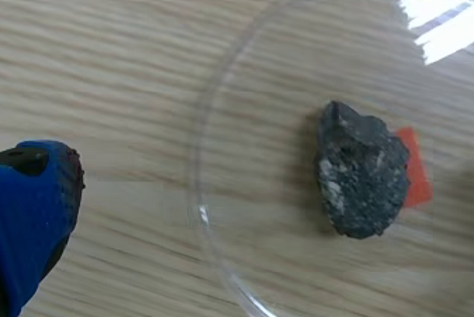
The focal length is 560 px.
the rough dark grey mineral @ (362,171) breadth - 0.019m
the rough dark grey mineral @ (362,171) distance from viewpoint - 0.119m
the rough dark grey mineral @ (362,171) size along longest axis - 0.028m
